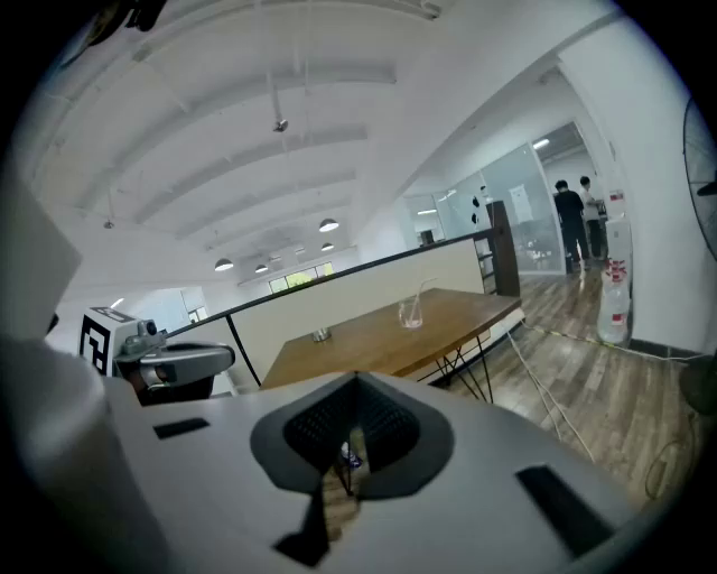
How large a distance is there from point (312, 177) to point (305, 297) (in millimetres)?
3856

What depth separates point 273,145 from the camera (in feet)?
7.621

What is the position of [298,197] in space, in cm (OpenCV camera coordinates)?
(-170.3, -245.1, 412.3)

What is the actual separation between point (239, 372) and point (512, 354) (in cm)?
204.9

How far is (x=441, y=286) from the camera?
3.610 ft

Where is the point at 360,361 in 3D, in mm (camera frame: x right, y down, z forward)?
(-3, 230, 502)

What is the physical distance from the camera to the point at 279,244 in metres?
5.332

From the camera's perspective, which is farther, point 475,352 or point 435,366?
point 475,352

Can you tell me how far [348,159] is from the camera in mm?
3335

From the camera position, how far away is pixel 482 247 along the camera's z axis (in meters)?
1.331

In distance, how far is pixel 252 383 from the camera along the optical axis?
882mm

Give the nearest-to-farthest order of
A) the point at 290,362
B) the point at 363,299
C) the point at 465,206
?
the point at 290,362
the point at 363,299
the point at 465,206

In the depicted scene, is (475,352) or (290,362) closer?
(290,362)

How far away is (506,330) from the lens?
130.5 cm

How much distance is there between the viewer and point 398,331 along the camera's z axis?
630mm

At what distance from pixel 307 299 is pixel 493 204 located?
1.882m

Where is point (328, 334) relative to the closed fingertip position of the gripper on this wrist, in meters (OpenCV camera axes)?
(-0.153, 0.178, 0.703)

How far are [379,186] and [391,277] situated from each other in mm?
3091

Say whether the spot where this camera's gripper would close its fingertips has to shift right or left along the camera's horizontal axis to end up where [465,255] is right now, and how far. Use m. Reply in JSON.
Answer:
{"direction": "right", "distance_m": 0.793}

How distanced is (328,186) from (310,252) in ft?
7.705

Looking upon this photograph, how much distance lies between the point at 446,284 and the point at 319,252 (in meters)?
5.180

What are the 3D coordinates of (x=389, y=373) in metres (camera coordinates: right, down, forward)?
(0.071, 0.217, 0.397)

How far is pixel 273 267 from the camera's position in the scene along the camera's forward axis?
561.5 centimetres

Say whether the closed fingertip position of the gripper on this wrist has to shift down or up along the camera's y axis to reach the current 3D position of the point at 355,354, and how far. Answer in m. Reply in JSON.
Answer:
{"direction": "down", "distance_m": 0.175}

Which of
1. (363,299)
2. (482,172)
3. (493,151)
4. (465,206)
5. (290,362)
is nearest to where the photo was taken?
(290,362)

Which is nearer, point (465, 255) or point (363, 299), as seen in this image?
point (363, 299)

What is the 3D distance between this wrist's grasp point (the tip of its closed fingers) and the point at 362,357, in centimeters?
45.3
